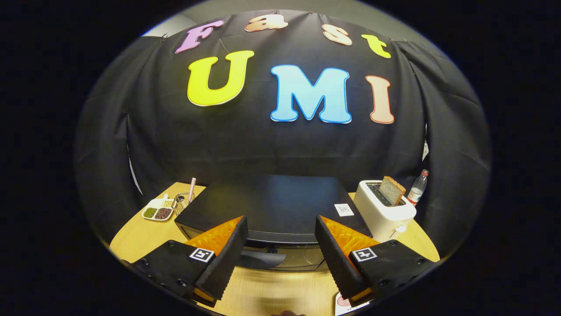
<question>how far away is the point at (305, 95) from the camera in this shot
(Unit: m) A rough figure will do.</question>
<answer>0.52 meters</answer>
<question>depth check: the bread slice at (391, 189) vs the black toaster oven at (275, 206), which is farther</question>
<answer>the bread slice</answer>
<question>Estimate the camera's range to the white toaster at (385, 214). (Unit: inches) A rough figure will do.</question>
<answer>9 inches</answer>
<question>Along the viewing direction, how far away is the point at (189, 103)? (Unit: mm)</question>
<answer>465 millimeters</answer>
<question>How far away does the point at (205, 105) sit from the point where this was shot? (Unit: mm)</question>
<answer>476 millimeters</answer>
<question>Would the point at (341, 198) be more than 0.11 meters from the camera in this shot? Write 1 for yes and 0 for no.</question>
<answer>1</answer>
